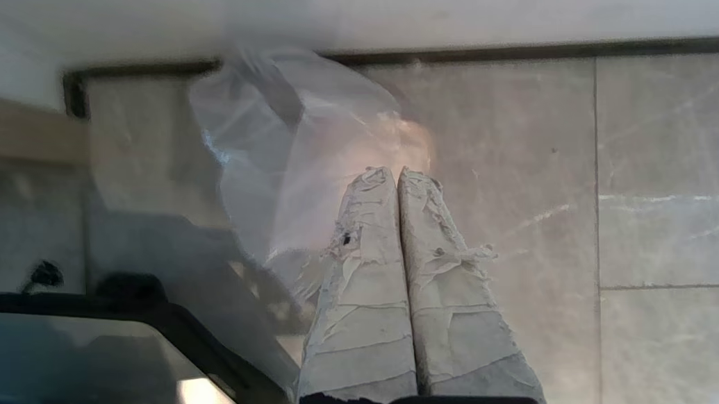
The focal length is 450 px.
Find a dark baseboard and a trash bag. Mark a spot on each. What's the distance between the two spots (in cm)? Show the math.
Dark baseboard: at (414, 56), depth ~ 70.6 cm
Trash bag: at (303, 123), depth ~ 50.9 cm
Difference across the image ~ 21.2 cm
Depth difference = 70.6 - 50.9 = 19.7 cm
Total distance = sqrt(difference across the image**2 + depth difference**2) = sqrt(21.2**2 + 19.7**2) = 28.9 cm
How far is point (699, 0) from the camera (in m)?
0.528
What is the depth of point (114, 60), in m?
0.677
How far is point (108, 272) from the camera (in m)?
0.739
